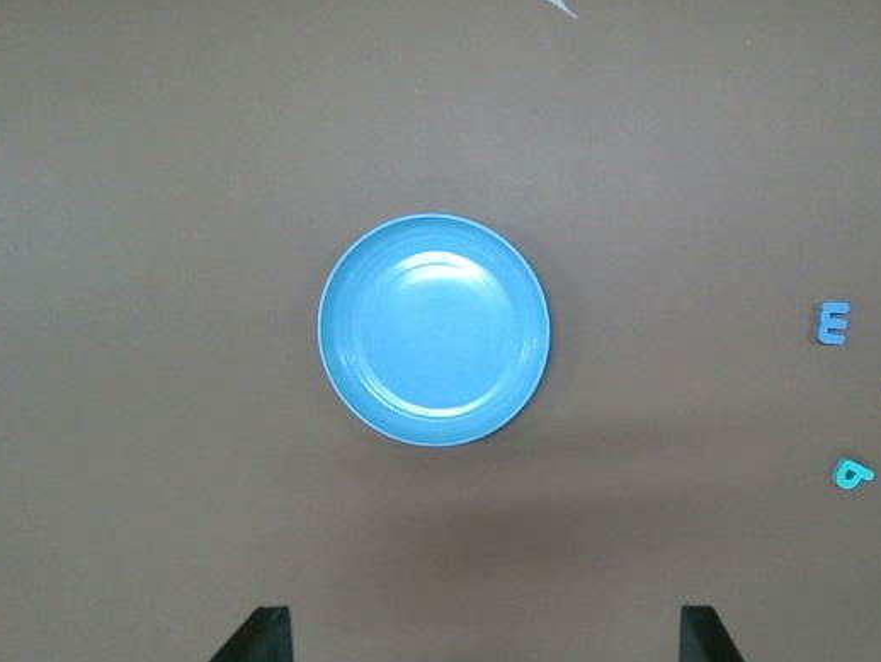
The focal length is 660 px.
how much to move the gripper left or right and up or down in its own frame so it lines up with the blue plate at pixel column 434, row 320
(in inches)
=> left by 2.9 and up by 2.8
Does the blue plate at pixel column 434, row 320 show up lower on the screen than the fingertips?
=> no
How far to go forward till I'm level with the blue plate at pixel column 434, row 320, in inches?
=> 16.5
